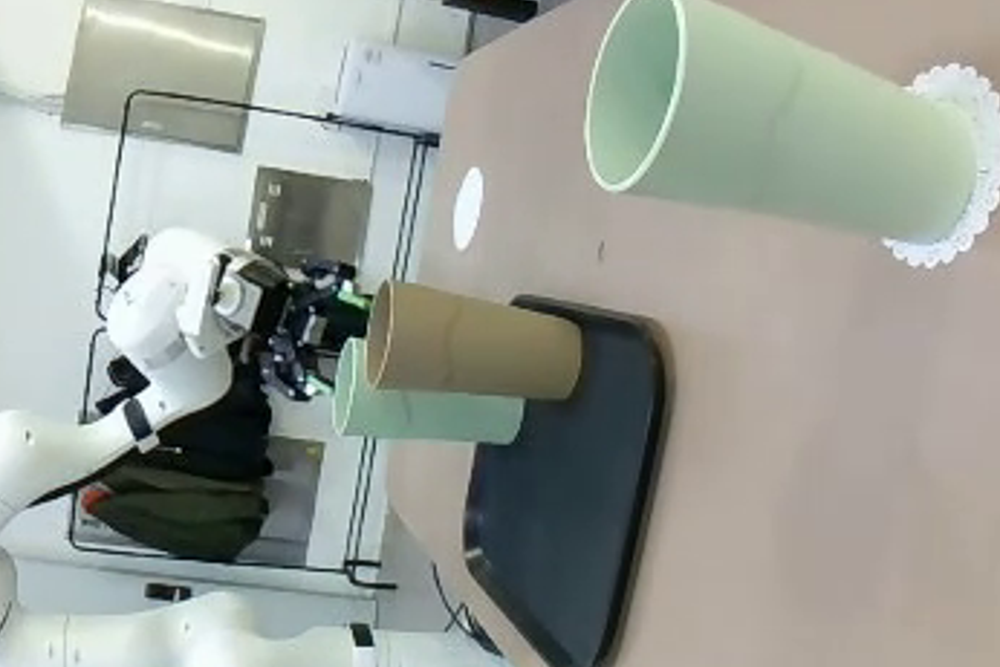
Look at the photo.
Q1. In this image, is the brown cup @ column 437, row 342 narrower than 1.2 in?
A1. No.

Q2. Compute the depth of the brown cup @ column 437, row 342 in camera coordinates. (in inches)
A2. That's 30.3 in.

